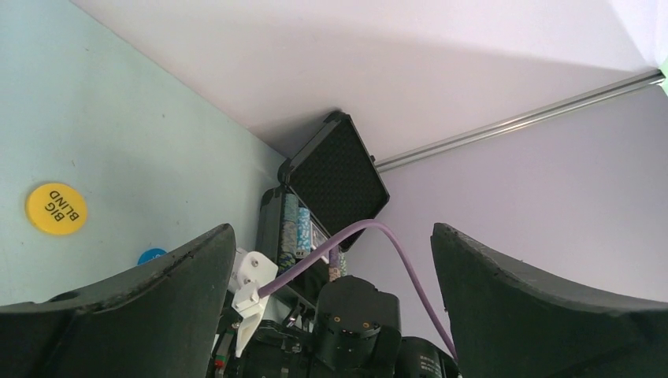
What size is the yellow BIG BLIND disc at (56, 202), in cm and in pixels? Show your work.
Actual span ≈ 5.0 cm
Edge pixels: (56, 183), (56, 235)
Span in the image = 235 − 183 = 52 px
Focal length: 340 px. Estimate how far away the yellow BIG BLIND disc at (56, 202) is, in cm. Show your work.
Distance from the camera = focal length × actual span / span in the image = 340 × 5.0 / 52 = 32.7 cm
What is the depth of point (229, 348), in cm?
26.7
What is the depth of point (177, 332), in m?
0.095
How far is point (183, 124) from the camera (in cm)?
52.6
